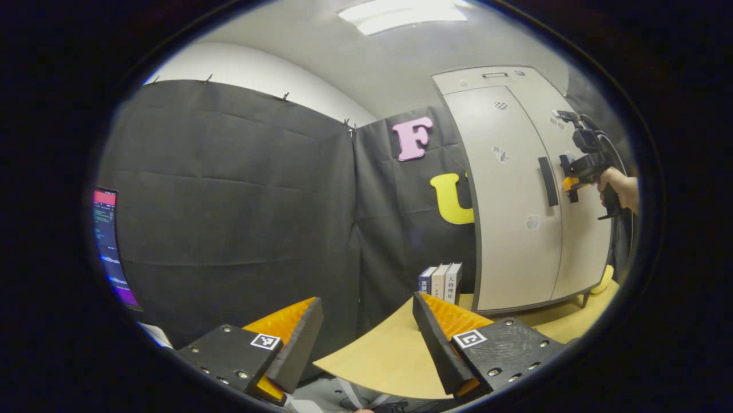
Which one's nearer, pixel [490, 267] or pixel [466, 206]? pixel [490, 267]
Which one's nearer, pixel [420, 137] or pixel [505, 160]? pixel [505, 160]
Which one's nearer, pixel [290, 279] or pixel [322, 255]? pixel [290, 279]
What's the distance to pixel [480, 127] from the camera position? 43.0 cm
Between pixel [420, 137] and pixel [505, 160], what's the distance? 80.5 cm
Kindly provide the distance between pixel [466, 206] and pixel [322, 255]. 87.8 cm
